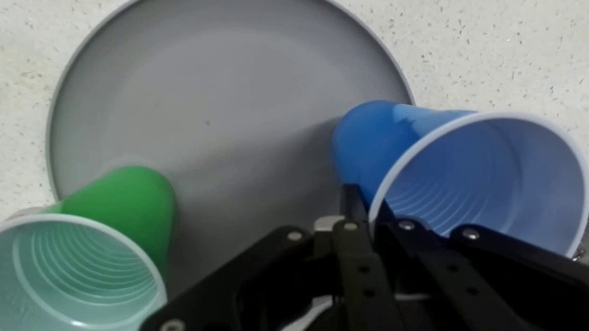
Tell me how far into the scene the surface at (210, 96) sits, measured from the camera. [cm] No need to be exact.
27 cm from the camera.
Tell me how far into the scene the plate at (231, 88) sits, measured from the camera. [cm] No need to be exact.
27 cm from the camera.
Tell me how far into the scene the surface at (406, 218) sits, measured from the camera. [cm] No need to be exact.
13 cm from the camera.
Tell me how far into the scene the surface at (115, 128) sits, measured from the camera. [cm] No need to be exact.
27 cm from the camera.
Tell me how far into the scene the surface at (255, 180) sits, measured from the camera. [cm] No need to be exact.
29 cm from the camera.
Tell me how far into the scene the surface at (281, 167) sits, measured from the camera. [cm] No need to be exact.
29 cm from the camera.
